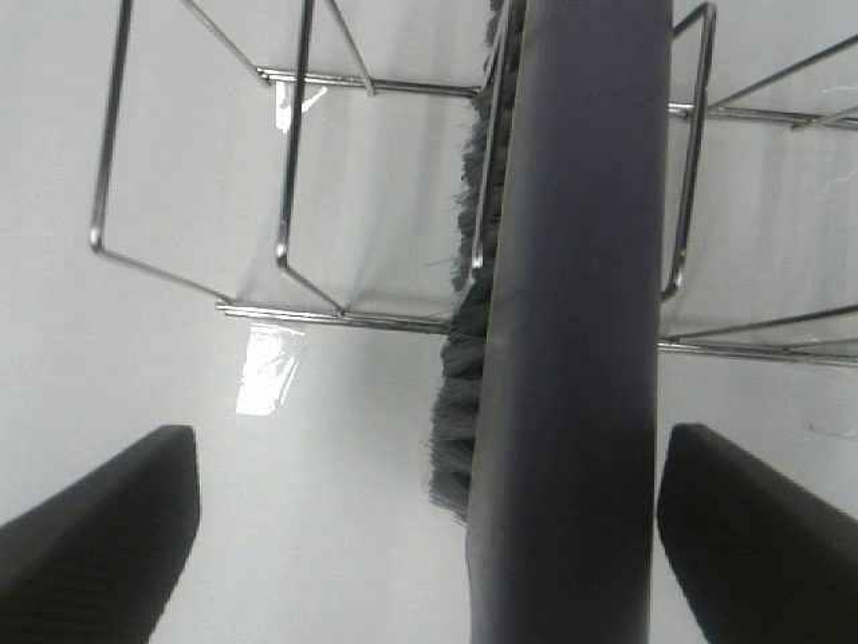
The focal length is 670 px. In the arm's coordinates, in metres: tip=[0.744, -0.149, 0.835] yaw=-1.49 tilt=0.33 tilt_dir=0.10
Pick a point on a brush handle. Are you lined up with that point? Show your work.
Brush handle: pixel (577, 337)
Spot straight below the gripper: (423, 378)
Offset right in the image ~ 0.024 m
Offset up in the image ~ 0.025 m
Image right, in the arm's axes = (cos(yaw), sin(yaw)) = (cos(-1.49), sin(-1.49)) = (0.081, -0.997)
Image up, in the arm's axes = (-sin(yaw), cos(yaw)) = (0.997, 0.081)
Move = offset right * image right + offset up * image up = 0.024 * (0.081, -0.997) + 0.025 * (0.997, 0.081) = (0.027, -0.022) m
New position = tip + move = (0.744, -0.149) + (0.027, -0.022) = (0.771, -0.171) m
Distance to move = sqrt(0.027**2 + (-0.022)**2) = 0.035 m
Lined up (within 0.02 m)? 0.035 >= 0.02, so no
